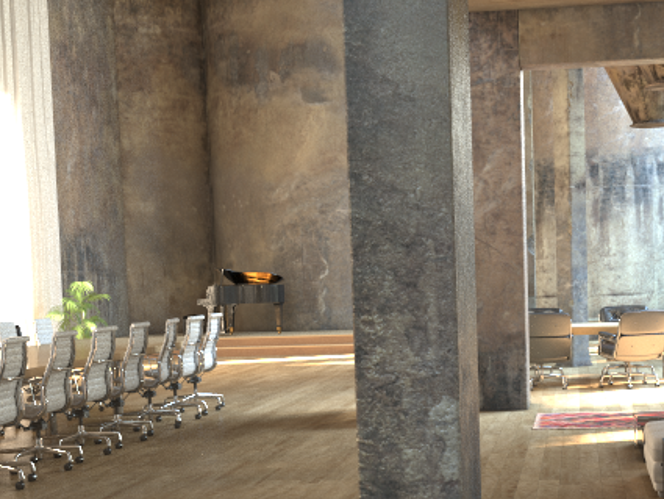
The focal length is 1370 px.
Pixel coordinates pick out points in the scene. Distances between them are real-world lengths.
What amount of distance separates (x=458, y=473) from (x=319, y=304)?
21598 millimetres

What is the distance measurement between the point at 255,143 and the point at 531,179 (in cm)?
891

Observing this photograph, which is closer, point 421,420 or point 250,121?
point 421,420

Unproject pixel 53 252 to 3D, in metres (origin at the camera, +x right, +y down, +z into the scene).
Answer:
(-4.79, 0.08, 24.08)

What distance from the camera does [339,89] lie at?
27421 mm

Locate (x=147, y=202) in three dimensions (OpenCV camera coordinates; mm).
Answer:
(-3753, -924, 28520)

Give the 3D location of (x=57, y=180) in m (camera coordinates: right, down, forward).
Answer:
(-4.86, -1.18, 24.85)

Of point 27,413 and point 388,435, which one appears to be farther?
point 27,413

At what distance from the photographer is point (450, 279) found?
19.0ft

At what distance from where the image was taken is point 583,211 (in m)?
19.4

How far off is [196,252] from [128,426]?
17.3m

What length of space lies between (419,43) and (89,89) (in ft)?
71.0

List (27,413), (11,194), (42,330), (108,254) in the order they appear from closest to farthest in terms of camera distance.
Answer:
(27,413) < (42,330) < (11,194) < (108,254)

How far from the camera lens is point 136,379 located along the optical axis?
1221 cm

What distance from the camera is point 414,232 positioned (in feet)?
19.1

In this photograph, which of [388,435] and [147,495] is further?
[147,495]

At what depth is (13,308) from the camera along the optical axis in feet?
72.5

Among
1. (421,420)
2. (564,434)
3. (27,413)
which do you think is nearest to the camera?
(421,420)

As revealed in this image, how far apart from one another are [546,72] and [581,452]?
695 inches

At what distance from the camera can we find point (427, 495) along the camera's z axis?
579 cm

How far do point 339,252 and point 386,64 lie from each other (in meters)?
21.5

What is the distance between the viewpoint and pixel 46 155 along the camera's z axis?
23947mm

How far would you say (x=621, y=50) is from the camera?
1323 centimetres
